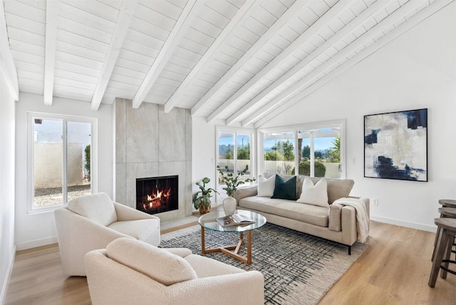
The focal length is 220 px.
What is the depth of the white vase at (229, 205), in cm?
297.1
